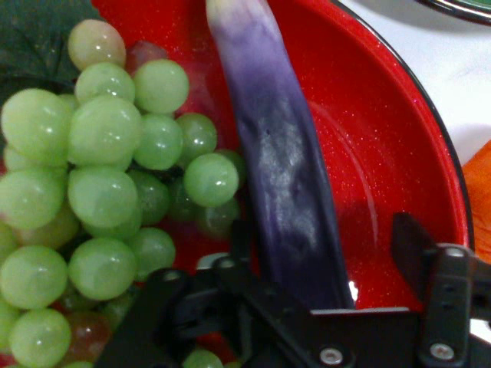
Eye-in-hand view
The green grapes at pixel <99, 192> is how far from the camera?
14.2 cm or so.
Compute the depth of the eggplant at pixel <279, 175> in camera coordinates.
17.7 cm.
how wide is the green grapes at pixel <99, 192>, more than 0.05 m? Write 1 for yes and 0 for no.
0
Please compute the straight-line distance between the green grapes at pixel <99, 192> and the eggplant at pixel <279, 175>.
Around 6.7 cm, point to point.
